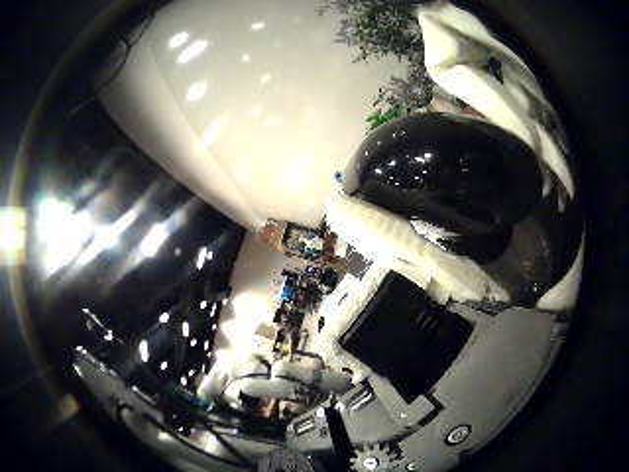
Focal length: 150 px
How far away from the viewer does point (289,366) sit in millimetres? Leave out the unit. 468
